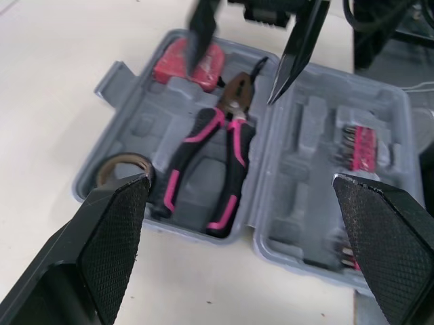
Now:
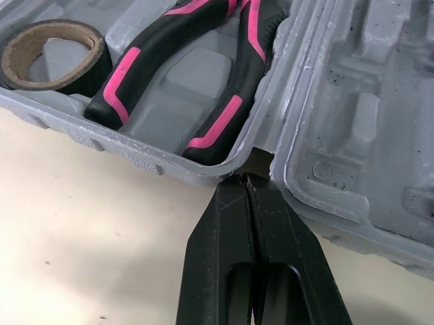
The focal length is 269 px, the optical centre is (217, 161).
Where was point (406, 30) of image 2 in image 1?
[323, 136]
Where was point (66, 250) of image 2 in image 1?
[151, 290]
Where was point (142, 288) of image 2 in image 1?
[194, 305]
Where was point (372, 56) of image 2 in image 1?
[304, 156]
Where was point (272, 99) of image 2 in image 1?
[251, 194]
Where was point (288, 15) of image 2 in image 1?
[255, 132]
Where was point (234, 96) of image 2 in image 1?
[232, 195]
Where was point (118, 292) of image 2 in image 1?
[183, 308]
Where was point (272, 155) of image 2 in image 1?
[254, 228]
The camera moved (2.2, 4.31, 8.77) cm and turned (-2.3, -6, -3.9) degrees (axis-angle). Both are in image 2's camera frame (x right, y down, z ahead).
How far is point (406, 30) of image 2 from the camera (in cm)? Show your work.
In image 1: (323, 136)
Lens distortion: small
Corrected for the turn = (323, 136) rotated by (2.3, 6, 3.9) degrees = (360, 132)
Parallax in y = 132 - 30 = 102 px
Pixels from centre = 132 - 161 = -29 px
Depth = (focal length * move down - pixels from centre * move ahead) / parallax = (269 * 4.31 - (-29) * 8.77) / 102 = (1159.39 - (-254.33)) / 102 = 1413.72 / 102 = 13.9 cm
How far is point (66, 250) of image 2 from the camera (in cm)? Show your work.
In image 1: (151, 290)
Lens distortion: small
Corrected for the turn = (151, 290) rotated by (2.3, 6, 3.9) degrees = (173, 271)
Parallax in x = 173 - 66 = 107 px
Pixels from centre = 173 - 217 = -44 px
Depth = (focal length * move right - pixels from centre * move ahead) / parallax = (269 * 2.2 - (-44) * 8.77) / 107 = (591.8 - (-385.88)) / 107 = 977.68 / 107 = 9.1 cm
